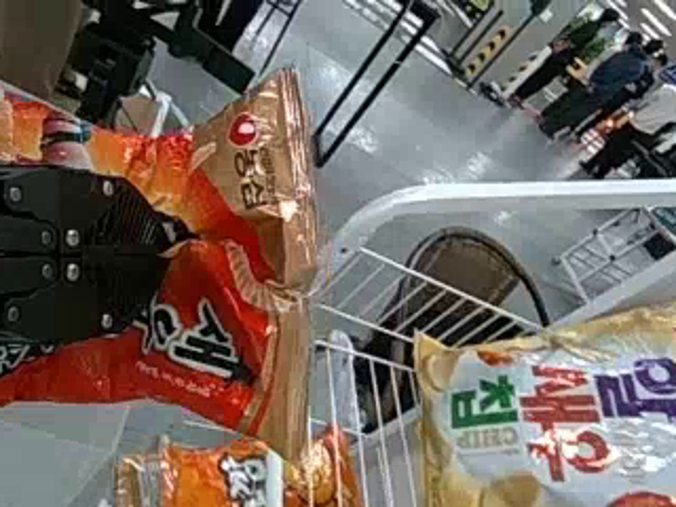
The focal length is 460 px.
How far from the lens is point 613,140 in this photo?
13.673 feet

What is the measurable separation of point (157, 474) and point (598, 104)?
15.607 feet

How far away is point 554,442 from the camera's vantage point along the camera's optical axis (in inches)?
12.67

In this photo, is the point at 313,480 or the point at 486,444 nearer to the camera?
the point at 486,444

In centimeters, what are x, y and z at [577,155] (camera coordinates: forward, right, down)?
(446.2, 224.9, -92.9)

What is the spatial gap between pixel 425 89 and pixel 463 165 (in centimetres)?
96.6

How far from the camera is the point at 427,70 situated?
4.561 metres

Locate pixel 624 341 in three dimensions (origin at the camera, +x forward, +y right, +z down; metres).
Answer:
(0.354, 0.211, 0.065)

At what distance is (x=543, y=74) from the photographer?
425.8 centimetres

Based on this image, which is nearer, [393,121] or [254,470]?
[254,470]

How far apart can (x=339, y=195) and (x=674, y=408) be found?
7.461 ft

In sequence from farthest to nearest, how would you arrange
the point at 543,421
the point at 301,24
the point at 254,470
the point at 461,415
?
the point at 301,24
the point at 254,470
the point at 461,415
the point at 543,421

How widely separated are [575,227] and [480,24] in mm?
1929

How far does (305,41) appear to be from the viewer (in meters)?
3.392

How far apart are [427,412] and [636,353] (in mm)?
159

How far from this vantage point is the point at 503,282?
1.305m

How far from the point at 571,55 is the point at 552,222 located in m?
1.538

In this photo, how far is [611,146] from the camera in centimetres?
418.4

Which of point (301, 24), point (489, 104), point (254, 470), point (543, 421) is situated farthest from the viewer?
point (489, 104)

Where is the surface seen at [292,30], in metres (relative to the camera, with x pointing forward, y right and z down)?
(3.405, -0.346, -1.674)

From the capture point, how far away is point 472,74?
14.240 feet

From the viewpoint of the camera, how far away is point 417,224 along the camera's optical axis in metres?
2.743

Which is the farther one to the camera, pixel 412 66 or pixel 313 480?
pixel 412 66
